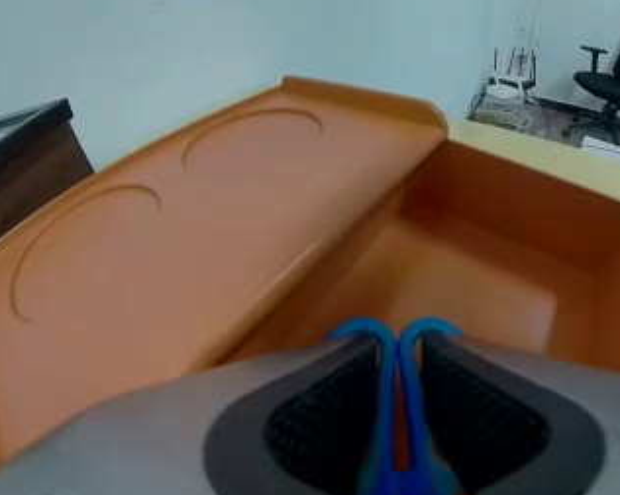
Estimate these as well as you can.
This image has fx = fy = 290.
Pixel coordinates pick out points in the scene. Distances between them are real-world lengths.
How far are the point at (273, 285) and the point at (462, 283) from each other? They're about 11.0 cm apart.
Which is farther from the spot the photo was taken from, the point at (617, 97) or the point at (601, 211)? The point at (617, 97) is deeper.
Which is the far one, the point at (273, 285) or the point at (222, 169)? I think the point at (222, 169).
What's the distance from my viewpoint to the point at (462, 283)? It's roughly 15.4 cm from the lens.
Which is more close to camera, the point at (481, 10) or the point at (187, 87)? Should be the point at (187, 87).
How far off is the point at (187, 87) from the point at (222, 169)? I get 33.5 cm.
